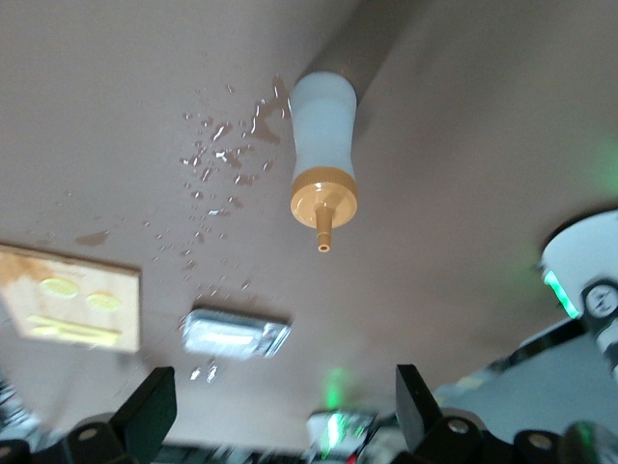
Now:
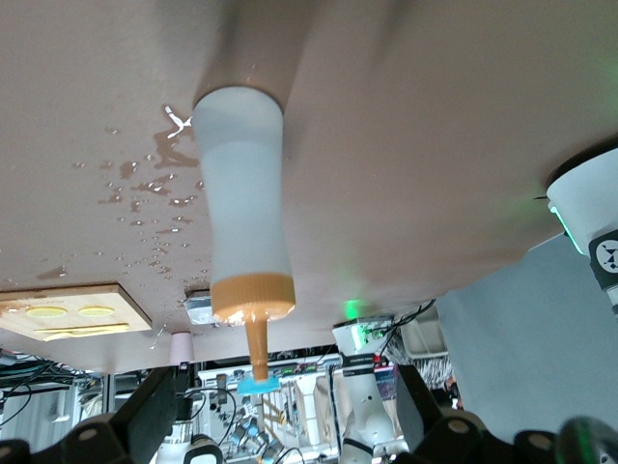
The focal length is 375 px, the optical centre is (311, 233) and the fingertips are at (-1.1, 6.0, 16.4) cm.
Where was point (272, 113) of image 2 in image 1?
[352, 98]
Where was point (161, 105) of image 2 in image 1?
[273, 76]
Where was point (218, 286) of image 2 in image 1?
[300, 176]
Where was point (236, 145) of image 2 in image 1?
[328, 101]
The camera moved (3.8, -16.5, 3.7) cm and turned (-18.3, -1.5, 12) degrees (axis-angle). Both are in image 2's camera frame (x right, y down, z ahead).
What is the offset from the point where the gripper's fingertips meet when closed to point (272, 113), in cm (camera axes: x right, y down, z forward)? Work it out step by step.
Match in image 1: (352, 98)
Lens distortion: small
Without the rotation = (352, 98) rotated by (18.3, 1.5, -12) degrees = (322, -69)
Shift in y = -69 − 113 = -182 px
Pixels from centre = -69 − 233 = -302 px
Depth = (focal length × move down − pixels from centre × move ahead) / shift = (375 × (-16.5) − (-302) × 3.7) / (-182) = (-6187.5 − (-1117.4)) / (-182) = -5070.1 / (-182) = 27.9 cm
Right of the camera = (x − centre x) × depth / focal length = (272 − 311) × 27.9 / 375 = -2.9 cm
Down from the camera = (y − centre y) × depth / focal length = (113 − 233) × 27.9 / 375 = -8.9 cm
Offset = (right, down, depth) − fingertips = (-2.9, -8.9, 27.9) − (-1.1, 6.0, 16.4) = (-1.8, -14.9, 11.5) cm
Would the fingertips close on that exact spot? no
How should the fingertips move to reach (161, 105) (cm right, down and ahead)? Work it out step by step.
Match in image 1: (273, 76)
Lens distortion: small
Without the rotation = (273, 76) rotated by (18.3, 1.5, -12) degrees = (223, -77)
Shift in y = -77 − 105 = -182 px
Pixels from centre = -77 − 233 = -310 px
Depth = (focal length × move down − pixels from centre × move ahead) / shift = (375 × (-16.5) − (-310) × 3.7) / (-182) = (-6187.5 − (-1147)) / (-182) = -5040.5 / (-182) = 27.7 cm
Right of the camera = (x − centre x) × depth / focal length = (161 − 311) × 27.7 / 375 = -11.1 cm
Down from the camera = (y − centre y) × depth / focal length = (105 − 233) × 27.7 / 375 = -9.5 cm
Offset = (right, down, depth) − fingertips = (-11.1, -9.5, 27.7) − (-1.1, 6.0, 16.4) = (-10.0, -15.5, 11.3) cm
Would the fingertips close on that exact spot? no
